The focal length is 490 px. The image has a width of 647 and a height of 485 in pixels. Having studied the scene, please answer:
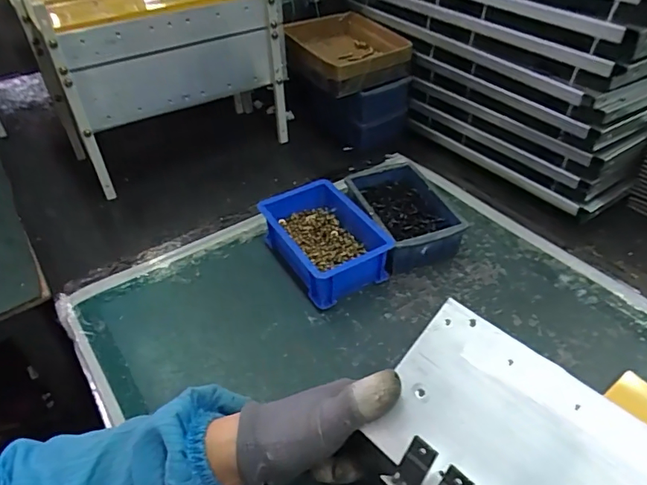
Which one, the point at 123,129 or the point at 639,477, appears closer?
the point at 639,477

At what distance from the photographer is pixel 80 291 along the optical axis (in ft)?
1.810

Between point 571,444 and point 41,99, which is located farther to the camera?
point 41,99

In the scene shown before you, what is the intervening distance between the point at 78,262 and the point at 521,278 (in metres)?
0.519

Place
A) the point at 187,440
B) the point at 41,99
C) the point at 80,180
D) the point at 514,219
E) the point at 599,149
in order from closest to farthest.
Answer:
the point at 187,440 < the point at 599,149 < the point at 514,219 < the point at 80,180 < the point at 41,99

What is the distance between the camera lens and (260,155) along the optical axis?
793mm

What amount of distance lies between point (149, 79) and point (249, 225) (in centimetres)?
22.9

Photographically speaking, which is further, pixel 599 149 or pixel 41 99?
pixel 41 99

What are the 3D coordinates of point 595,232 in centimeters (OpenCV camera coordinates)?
(33.1, -1.2, 59.9)

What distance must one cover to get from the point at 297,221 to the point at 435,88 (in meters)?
0.305

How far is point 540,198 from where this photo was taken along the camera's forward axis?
0.640 meters

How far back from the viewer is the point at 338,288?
50.3 centimetres

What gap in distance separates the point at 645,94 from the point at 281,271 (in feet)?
1.472

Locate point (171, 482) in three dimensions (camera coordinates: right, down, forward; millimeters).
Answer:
(-94, 149, 305)

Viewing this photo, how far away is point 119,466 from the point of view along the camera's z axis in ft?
1.075

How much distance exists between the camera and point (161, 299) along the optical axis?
54.8cm

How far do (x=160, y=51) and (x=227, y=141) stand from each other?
0.190 meters

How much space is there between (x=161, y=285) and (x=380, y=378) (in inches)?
13.88

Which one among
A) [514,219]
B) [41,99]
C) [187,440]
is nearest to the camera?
[187,440]

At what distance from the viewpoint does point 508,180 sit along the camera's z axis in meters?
0.675

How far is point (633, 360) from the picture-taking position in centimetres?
46.6

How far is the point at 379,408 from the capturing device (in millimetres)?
286

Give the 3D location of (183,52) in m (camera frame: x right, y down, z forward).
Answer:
(-0.180, -0.244, 0.631)
